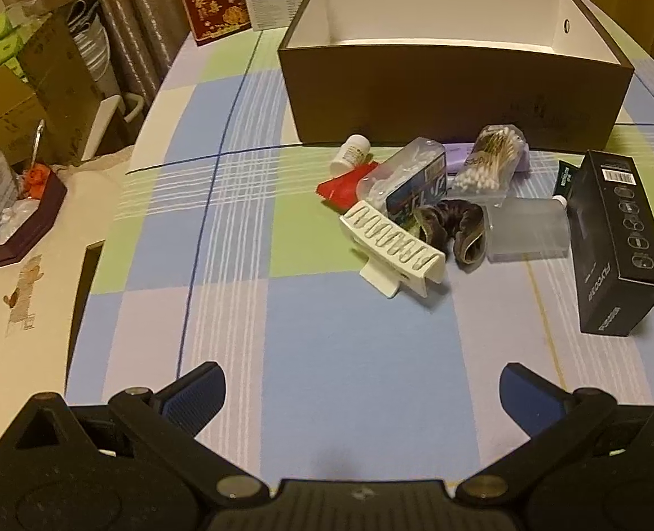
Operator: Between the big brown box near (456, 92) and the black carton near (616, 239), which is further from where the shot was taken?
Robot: big brown box
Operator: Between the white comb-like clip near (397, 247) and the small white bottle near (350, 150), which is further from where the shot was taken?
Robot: small white bottle
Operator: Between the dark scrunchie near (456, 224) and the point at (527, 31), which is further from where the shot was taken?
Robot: point at (527, 31)
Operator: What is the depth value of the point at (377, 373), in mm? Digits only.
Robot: 293
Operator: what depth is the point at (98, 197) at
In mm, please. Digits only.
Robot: 886
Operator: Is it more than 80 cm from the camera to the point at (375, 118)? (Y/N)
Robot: N.
